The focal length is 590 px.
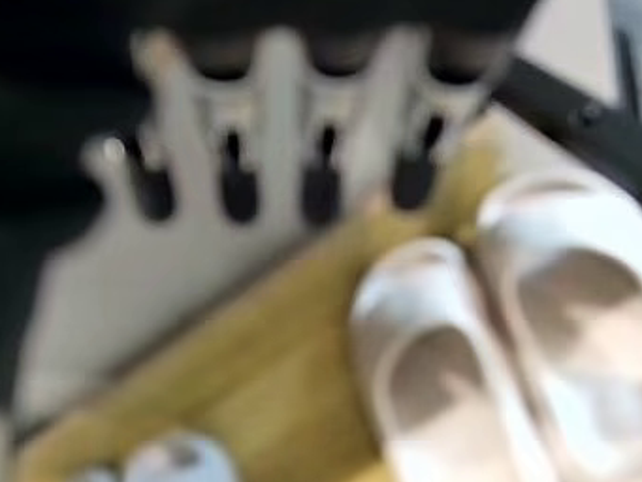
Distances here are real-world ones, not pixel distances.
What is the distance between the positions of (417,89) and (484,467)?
1.027 feet

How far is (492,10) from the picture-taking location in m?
0.093

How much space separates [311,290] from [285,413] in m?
0.109

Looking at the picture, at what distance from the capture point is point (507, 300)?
40.5 centimetres

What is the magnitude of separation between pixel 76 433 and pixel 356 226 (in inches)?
12.38

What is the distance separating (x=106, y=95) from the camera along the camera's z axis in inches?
2.67

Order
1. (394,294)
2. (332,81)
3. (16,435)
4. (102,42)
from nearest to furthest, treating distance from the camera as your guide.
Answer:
(102,42)
(332,81)
(394,294)
(16,435)

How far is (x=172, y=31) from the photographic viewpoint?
8.2cm

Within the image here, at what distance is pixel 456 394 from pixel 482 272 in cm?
8.9

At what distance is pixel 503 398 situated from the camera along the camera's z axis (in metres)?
0.382

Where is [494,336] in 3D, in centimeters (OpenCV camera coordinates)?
(11.8, 6.5, 40.4)

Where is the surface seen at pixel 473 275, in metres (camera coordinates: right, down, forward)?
(0.110, 0.026, 0.432)

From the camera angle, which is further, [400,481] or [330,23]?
[400,481]

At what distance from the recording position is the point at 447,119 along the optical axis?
13.1 cm

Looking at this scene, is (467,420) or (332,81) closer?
(332,81)

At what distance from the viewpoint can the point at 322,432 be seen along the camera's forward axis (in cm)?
47.6

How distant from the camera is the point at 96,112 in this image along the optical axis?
0.068 m

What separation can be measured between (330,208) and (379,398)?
11.24 inches

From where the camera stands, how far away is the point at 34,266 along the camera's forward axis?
73 mm

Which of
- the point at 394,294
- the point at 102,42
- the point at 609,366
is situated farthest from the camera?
the point at 394,294

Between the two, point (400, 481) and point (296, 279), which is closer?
point (400, 481)

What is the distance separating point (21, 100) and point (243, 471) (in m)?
0.477

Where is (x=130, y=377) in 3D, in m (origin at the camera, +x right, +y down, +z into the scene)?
(-0.172, 0.123, 0.520)
